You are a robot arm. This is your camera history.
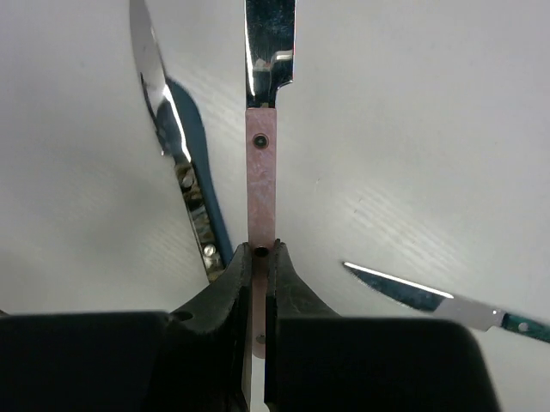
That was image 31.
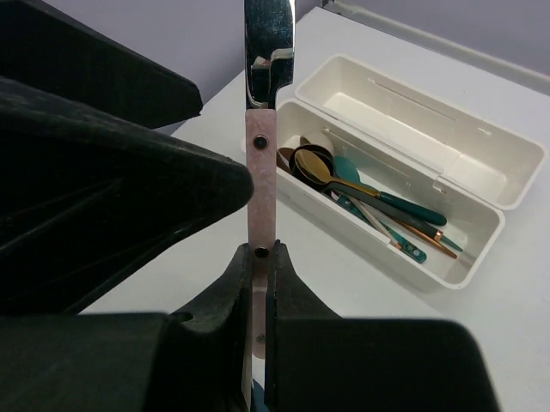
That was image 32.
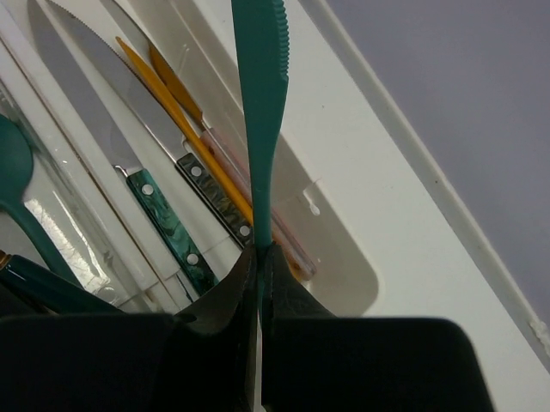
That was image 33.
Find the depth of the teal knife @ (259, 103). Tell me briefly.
Estimated at 93 mm.
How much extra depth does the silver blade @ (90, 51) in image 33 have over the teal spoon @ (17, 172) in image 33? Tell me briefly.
Around 37 mm deeper.
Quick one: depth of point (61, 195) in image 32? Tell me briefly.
Approximately 73 mm.
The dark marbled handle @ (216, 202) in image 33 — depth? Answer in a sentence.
The camera is 207 mm from the dark marbled handle @ (216, 202) in image 33.
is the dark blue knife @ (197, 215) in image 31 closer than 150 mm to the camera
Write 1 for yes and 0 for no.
0
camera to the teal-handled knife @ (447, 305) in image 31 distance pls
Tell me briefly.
Around 233 mm.
